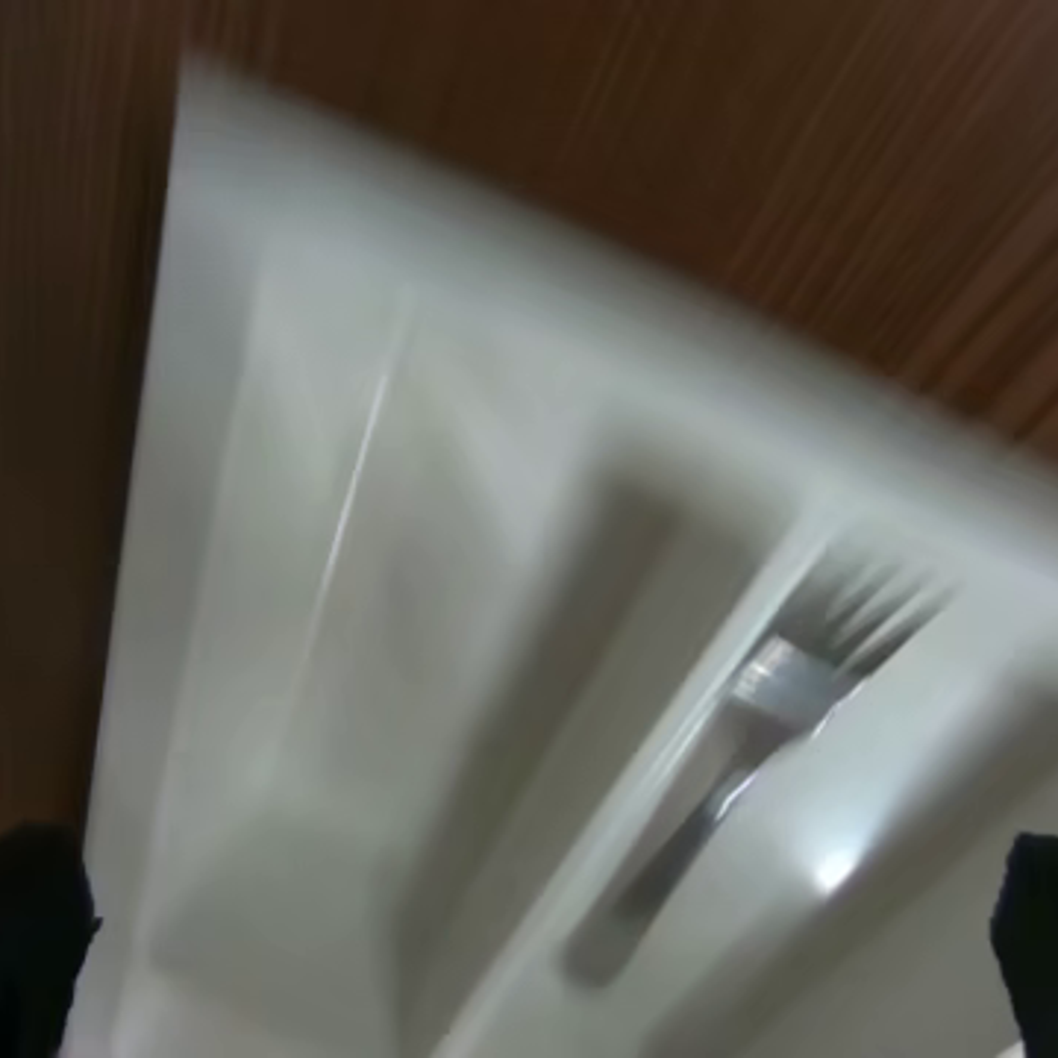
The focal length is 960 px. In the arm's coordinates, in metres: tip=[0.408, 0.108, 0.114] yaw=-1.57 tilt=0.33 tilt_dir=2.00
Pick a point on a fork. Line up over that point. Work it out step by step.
Fork: at (762, 733)
Where the gripper would land: (720, 392)
Error right in the image ≈ 0.020 m
Error up in the image ≈ -0.089 m
Image right, in the arm's axes = (cos(yaw), sin(yaw)) = (cos(-1.57), sin(-1.57)) = (0.001, -1.000)
Image up, in the arm's axes = (-sin(yaw), cos(yaw)) = (1.000, 0.001)
Move = error right · image right + error up · image up = 0.020 · (0.001, -1.000) + (-0.089) · (1.000, 0.001) = (-0.089, -0.020) m
Target = tip + move = (0.408, 0.108) + (-0.089, -0.020) = (0.319, 0.088) m
Length of the move = √((-0.089)² + (-0.020)²) = 0.091 m
Already lined up (within 0.02 m)? 0.091 ≥ 0.02, so no
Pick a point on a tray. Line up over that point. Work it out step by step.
Tray: at (280, 589)
Where the gripper would land: (720, 392)
Error right in the image ≈ -0.108 m
Error up in the image ≈ -0.070 m
Image right, in the arm's axes = (cos(yaw), sin(yaw)) = (cos(-1.57), sin(-1.57)) = (0.001, -1.000)
Image up, in the arm's axes = (-sin(yaw), cos(yaw)) = (1.000, 0.001)
Move = error right · image right + error up · image up = -0.108 · (0.001, -1.000) + (-0.070) · (1.000, 0.001) = (-0.070, 0.108) m
Target = tip + move = (0.408, 0.108) + (-0.070, 0.108) = (0.338, 0.216) m
Length of the move = √((-0.070)² + 0.108²) = 0.129 m
Already lined up (within 0.02 m)? 0.129 ≥ 0.02, so no
